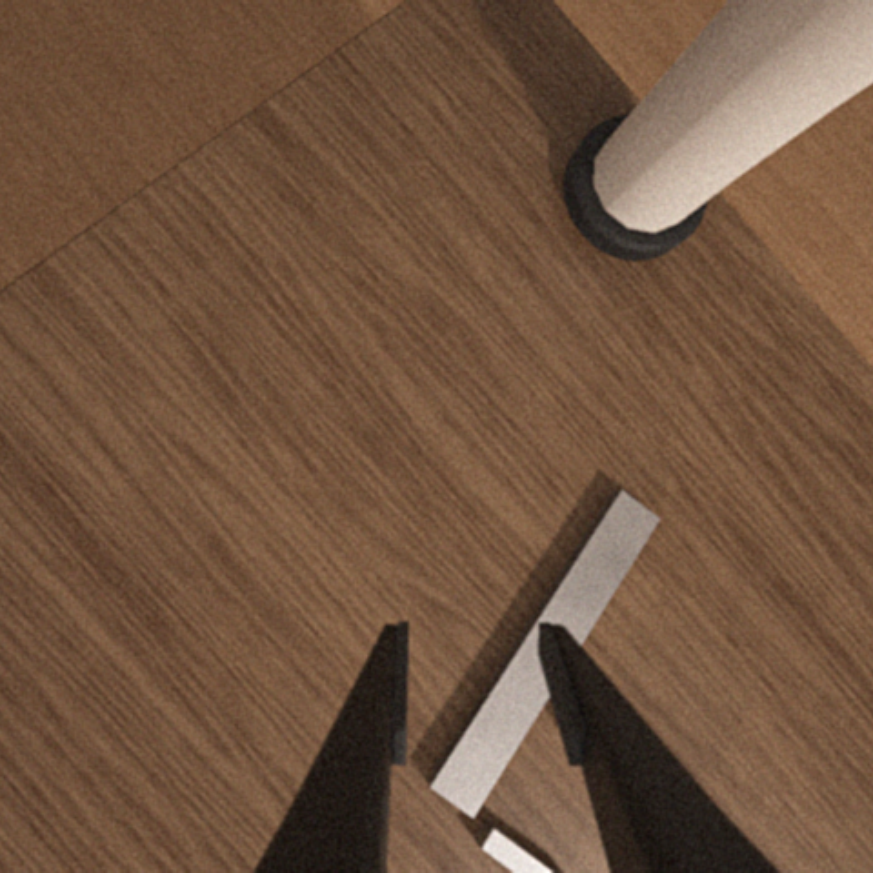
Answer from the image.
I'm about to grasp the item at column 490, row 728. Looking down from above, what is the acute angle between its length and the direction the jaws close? ~54 deg
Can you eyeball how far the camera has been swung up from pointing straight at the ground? ~15 deg
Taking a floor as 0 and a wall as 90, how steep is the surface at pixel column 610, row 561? ~0 deg
